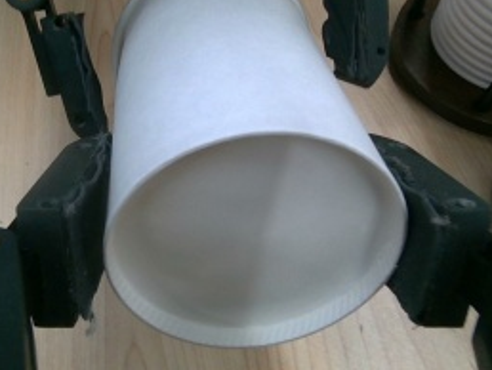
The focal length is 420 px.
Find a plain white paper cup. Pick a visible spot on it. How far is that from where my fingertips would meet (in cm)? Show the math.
Where the fingertips would meet: at (232, 164), depth ≈ 11.2 cm
Plain white paper cup: at (254, 233), depth ≈ 7.3 cm
Ahead = object depth - fingertip depth = 7.3 - 11.2 = -3.9 cm
Right of the fingertips ≈ 0.1 cm
Down from the fingertips ≈ 1.0 cm
Straight-line distance = sqrt(ahead^2 + right^2 + down^2) = sqrt((-3.9)^2 + 0.1^2 + 1.0^2) = 4.0 cm
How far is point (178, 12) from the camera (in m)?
0.09
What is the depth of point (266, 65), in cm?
7.4
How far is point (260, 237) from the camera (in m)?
0.07
